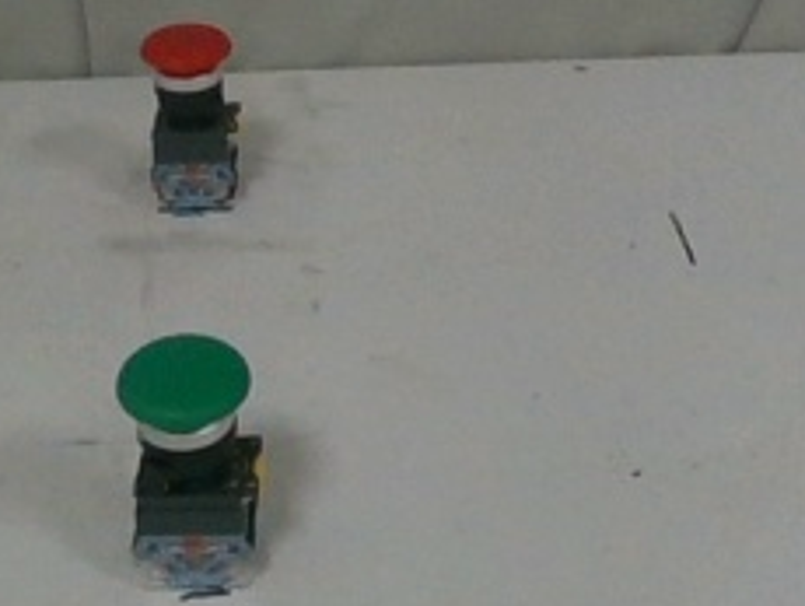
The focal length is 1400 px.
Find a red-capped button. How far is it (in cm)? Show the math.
Location: (183, 50)
Edges: (141, 50), (229, 50)
Apparent size = 229 - 141 = 88 px
True size ~ 3.6 cm
Distance = focal length * true size / apparent size = 1400 * 3.6 / 88 = 57.3 cm
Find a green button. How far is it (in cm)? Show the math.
Location: (183, 383)
Edges: (128, 409), (238, 354)
Apparent size = sqrt((238 - 128)**2 + (409 - 354)**2) = 123 px
True size ~ 3.5 cm
Distance = focal length * true size / apparent size = 1400 * 3.5 / 123 = 39.8 cm
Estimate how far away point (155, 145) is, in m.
0.588
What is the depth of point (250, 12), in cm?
68.6
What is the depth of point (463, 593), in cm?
42.1
